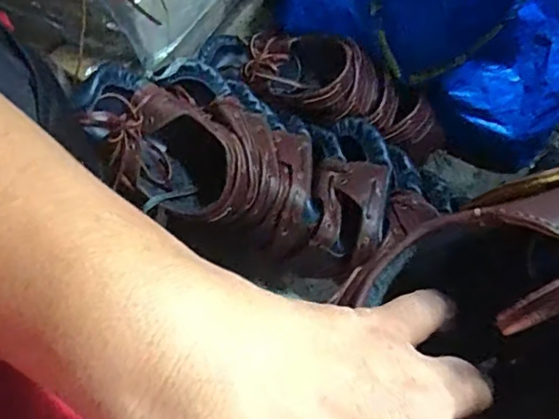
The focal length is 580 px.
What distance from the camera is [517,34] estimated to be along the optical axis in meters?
0.731

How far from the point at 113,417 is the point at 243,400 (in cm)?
3.4

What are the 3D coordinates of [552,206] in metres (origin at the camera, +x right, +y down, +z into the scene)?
(0.096, -0.001, 0.204)

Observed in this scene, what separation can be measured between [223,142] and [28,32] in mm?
259

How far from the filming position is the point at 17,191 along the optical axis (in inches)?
6.69

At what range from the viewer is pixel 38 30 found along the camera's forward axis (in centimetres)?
66.8

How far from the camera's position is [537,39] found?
0.730 meters

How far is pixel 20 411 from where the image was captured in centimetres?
22.1

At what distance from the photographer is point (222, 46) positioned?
2.639 feet

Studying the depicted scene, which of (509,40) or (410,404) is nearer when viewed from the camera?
(410,404)

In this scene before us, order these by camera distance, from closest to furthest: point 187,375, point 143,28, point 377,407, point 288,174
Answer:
point 187,375, point 377,407, point 143,28, point 288,174

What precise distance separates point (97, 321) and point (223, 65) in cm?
70.0

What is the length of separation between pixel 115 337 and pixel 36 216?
0.148 ft

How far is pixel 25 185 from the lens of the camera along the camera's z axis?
0.565ft

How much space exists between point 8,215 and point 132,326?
5.1 cm

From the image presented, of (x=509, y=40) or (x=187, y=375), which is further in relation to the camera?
(x=509, y=40)

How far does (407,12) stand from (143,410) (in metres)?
0.672

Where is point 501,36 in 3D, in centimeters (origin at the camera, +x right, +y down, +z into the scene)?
(28.1, -21.9, 73.3)

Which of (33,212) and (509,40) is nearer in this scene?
(33,212)

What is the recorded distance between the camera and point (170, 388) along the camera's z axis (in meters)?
0.150

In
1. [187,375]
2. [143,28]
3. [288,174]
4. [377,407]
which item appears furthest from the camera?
[288,174]

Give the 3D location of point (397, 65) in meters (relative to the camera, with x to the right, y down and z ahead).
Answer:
(0.158, -0.193, 0.772)

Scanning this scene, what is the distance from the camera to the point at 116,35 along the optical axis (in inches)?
26.03
